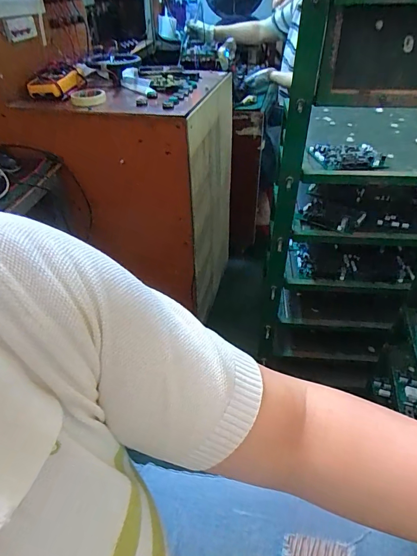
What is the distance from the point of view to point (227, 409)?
0.247 metres

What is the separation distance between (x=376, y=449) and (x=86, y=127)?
3.320 feet

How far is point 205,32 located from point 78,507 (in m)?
1.828

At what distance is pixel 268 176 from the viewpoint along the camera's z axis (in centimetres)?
147.6

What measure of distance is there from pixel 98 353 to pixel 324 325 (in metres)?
0.867

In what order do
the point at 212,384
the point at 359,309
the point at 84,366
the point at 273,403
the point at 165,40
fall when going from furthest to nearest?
the point at 165,40 > the point at 359,309 > the point at 273,403 > the point at 212,384 > the point at 84,366

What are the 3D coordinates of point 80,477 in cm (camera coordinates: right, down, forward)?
(-7.1, 11.0, 20.2)

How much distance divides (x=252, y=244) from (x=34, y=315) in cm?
155.1

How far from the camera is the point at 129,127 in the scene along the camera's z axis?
3.127ft

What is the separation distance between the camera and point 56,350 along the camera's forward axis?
193 millimetres

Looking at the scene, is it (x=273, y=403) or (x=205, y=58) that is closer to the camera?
(x=273, y=403)

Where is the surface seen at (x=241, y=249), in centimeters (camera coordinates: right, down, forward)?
(15.7, -13.7, 176.0)

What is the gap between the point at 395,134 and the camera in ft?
2.984

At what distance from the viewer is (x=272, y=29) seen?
1.651m

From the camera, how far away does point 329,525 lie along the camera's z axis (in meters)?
0.368

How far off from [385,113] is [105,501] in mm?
1118

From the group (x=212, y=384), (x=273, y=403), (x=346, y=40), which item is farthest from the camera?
(x=346, y=40)

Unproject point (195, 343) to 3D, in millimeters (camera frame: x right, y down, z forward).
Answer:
(-9, 45, 254)

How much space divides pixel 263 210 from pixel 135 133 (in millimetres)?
898

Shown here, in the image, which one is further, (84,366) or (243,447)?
(243,447)

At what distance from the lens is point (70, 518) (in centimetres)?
19.6

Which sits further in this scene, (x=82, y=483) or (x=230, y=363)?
(x=230, y=363)

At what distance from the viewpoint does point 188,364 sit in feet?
0.790
